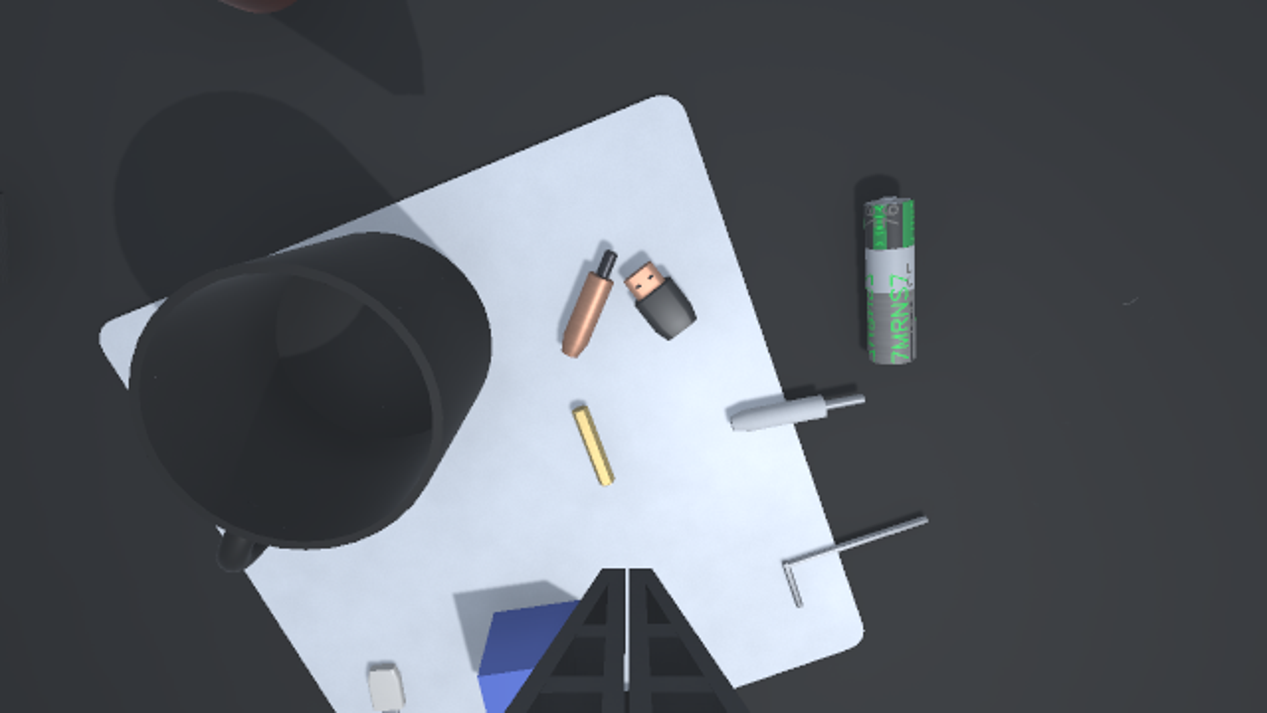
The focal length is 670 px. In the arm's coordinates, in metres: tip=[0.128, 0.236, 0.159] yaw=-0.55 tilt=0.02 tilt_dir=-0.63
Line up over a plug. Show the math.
Plug: pixel (588, 307)
Spot straight below the gripper: (617, 343)
Error right in the image ≈ -0.011 m
Error up in the image ≈ 0.018 m
Image right, in the arm's axes = (cos(yaw), sin(yaw)) = (cos(-0.55), sin(-0.55)) = (0.853, -0.523)
Image up, in the arm's axes = (-sin(yaw), cos(yaw)) = (0.523, 0.853)
Move = error right × image right + error up × image up = -0.011 × (0.853, -0.523) + 0.018 × (0.523, 0.853) = (0.000, 0.021) m
New position = tip + move = (0.128, 0.236) + (0.000, 0.021) = (0.128, 0.257) m
Distance to move = √(0.000² + 0.021²) = 0.021 m
Lined up before moving (within 0.02 m)? 0.021 ≥ 0.02, so no
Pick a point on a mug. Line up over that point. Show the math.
Mug: pixel (309, 389)
Spot straight below the gripper: (617, 343)
Error right in the image ≈ -0.128 m
Error up in the image ≈ -0.017 m
Image right, in the arm's axes = (cos(yaw), sin(yaw)) = (cos(-0.55), sin(-0.55)) = (0.853, -0.523)
Image up, in the arm's axes = (-sin(yaw), cos(yaw)) = (0.523, 0.853)
Move = error right × image right + error up × image up = -0.128 × (0.853, -0.523) + (-0.017) × (0.523, 0.853) = (-0.118, 0.052) m
New position = tip + move = (0.128, 0.236) + (-0.118, 0.052) = (0.010, 0.288) m
Distance to move = √((-0.118)² + 0.052²) = 0.129 m
Lined up before moving (within 0.02 m)? 0.129 ≥ 0.02, so no
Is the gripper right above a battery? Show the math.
Battery: pixel (889, 280)
Spot straight below the gripper: (617, 343)
Error right in the image ≈ 0.108 m
Error up in the image ≈ 0.029 m
Image right, in the arm's axes = (cos(yaw), sin(yaw)) = (cos(-0.55), sin(-0.55)) = (0.853, -0.523)
Image up, in the arm's axes = (-sin(yaw), cos(yaw)) = (0.523, 0.853)
Move = error right × image right + error up × image up = 0.108 × (0.853, -0.523) + 0.029 × (0.523, 0.853) = (0.107, -0.032) m
New position = tip + move = (0.128, 0.236) + (0.107, -0.032) = (0.235, 0.204) m
Distance to move = √(0.107² + (-0.032)²) = 0.112 m
Lined up (within 0.02 m)? 0.112 ≥ 0.02, so no
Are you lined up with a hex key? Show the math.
Hex key: pixel (842, 547)
Spot straight below the gripper: (617, 343)
Error right in the image ≈ 0.105 m
Error up in the image ≈ -0.098 m
Image right, in the arm's axes = (cos(yaw), sin(yaw)) = (cos(-0.55), sin(-0.55)) = (0.853, -0.523)
Image up, in the arm's axes = (-sin(yaw), cos(yaw)) = (0.523, 0.853)
Move = error right × image right + error up × image up = 0.105 × (0.853, -0.523) + (-0.098) × (0.523, 0.853) = (0.038, -0.139) m
New position = tip + move = (0.128, 0.236) + (0.038, -0.139) = (0.166, 0.097) m
Distance to move = √(0.038² + (-0.139)²) = 0.144 m
Lined up (within 0.02 m)? 0.144 ≥ 0.02, so no
